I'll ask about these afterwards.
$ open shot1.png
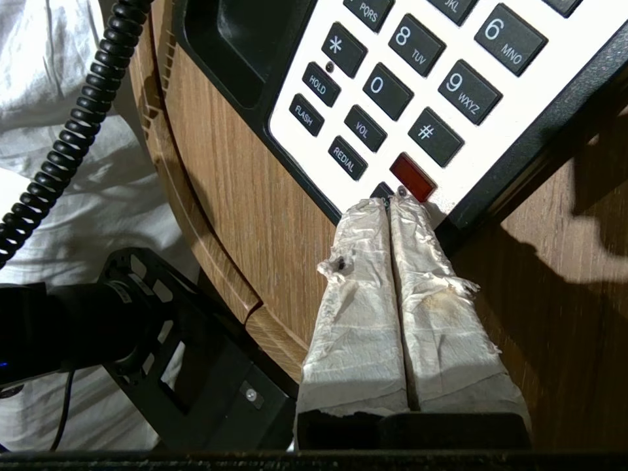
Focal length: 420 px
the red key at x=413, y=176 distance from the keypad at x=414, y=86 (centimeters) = 2.6
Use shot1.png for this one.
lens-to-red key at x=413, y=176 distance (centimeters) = 12.4
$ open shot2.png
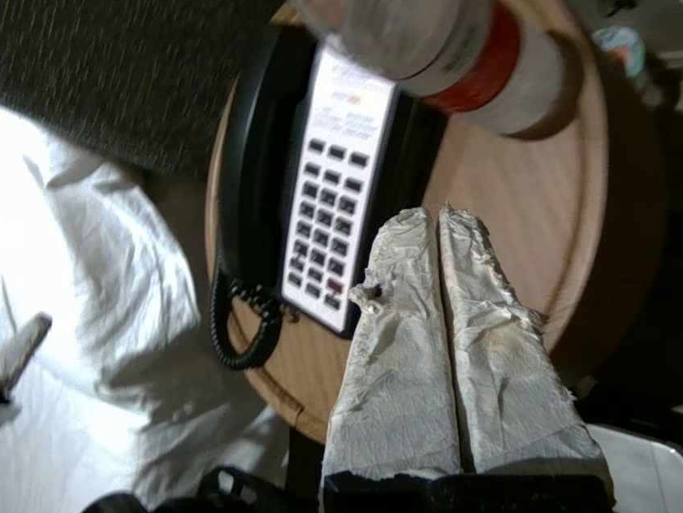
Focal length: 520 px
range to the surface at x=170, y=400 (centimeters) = 69.7
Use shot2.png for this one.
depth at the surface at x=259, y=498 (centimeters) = 65.4
